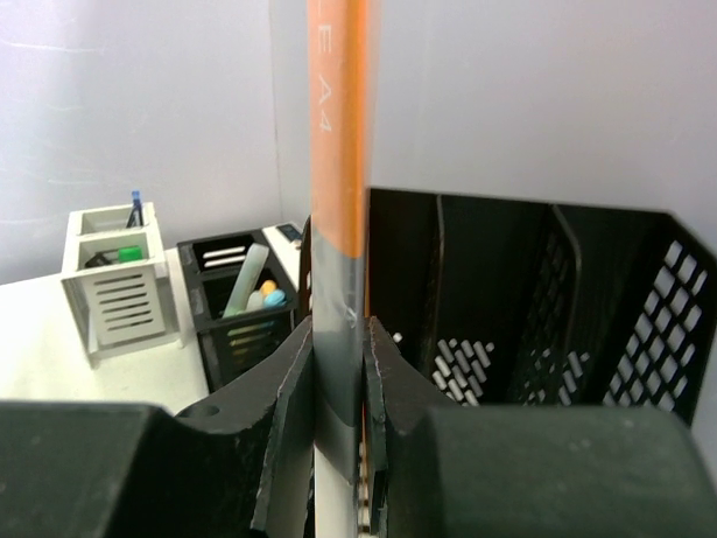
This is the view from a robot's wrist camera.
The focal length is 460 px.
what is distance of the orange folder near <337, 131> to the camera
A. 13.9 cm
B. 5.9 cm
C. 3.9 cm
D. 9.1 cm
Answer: D
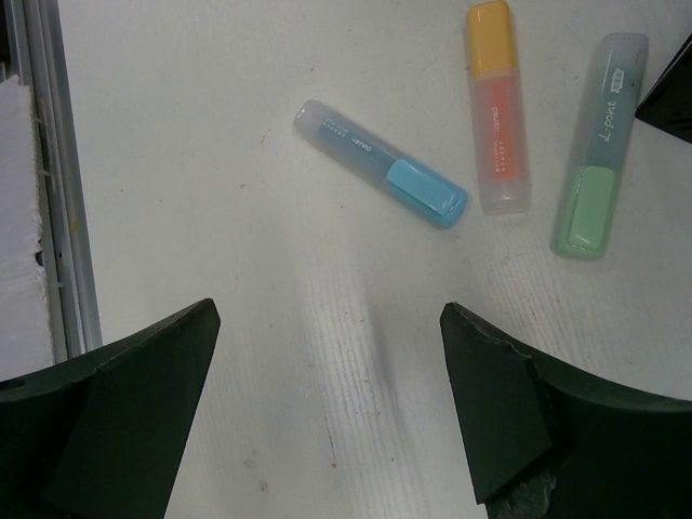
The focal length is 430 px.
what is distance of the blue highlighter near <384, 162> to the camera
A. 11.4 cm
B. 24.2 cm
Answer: B
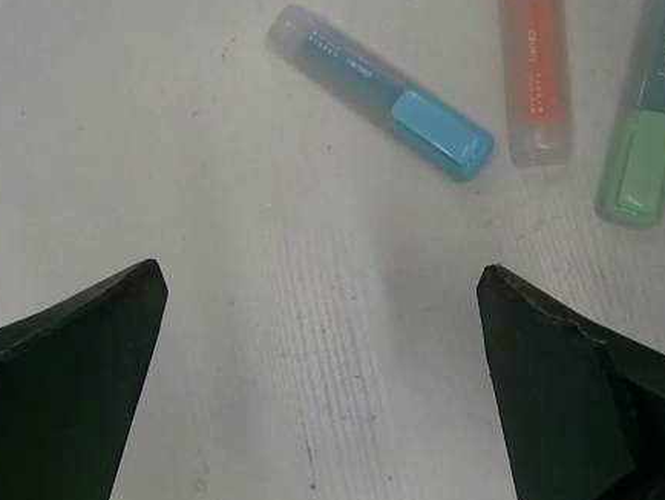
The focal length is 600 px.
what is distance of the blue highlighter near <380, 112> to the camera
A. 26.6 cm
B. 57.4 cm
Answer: A
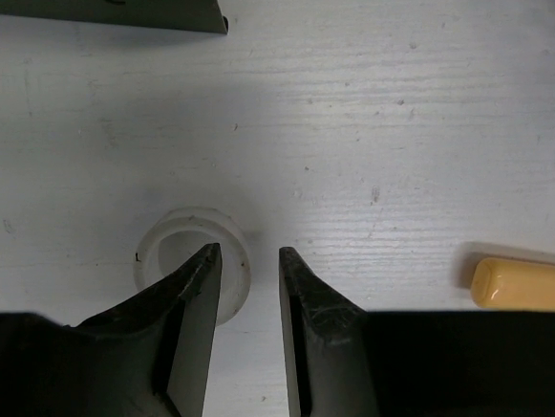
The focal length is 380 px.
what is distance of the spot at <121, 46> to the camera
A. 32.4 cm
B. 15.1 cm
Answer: B
